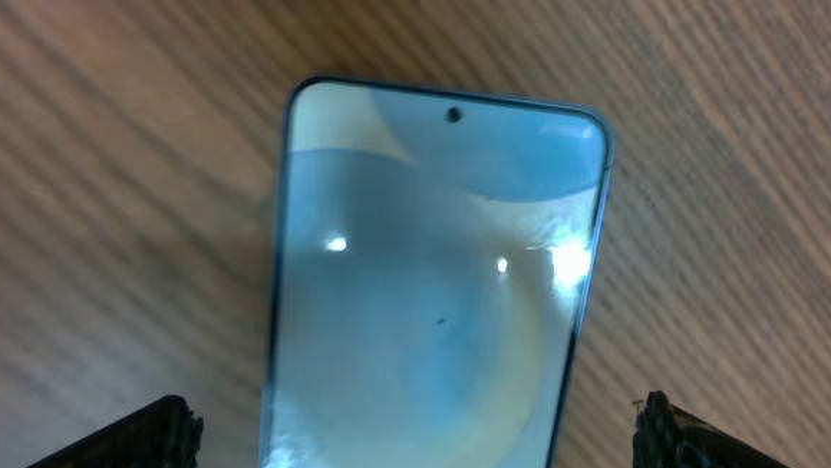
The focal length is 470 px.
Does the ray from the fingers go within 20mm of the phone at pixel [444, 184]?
No.
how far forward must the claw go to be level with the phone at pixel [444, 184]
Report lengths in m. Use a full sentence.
Looking down the gripper's axis, the fingertips are behind the phone at pixel [444, 184] by 0.033m.
